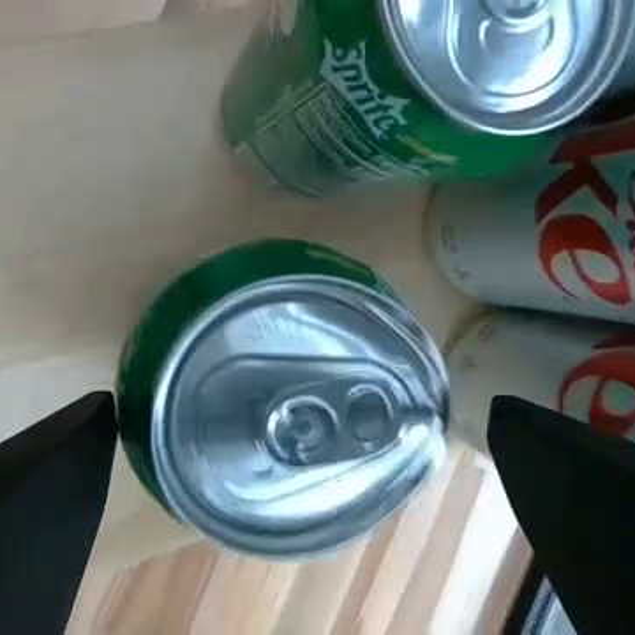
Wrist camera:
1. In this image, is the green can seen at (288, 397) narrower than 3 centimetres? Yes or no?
no
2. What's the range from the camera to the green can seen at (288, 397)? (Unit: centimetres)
about 10.3 centimetres
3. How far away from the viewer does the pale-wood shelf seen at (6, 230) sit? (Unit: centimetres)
about 19.7 centimetres
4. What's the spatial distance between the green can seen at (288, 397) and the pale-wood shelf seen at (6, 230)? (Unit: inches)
about 5.5 inches
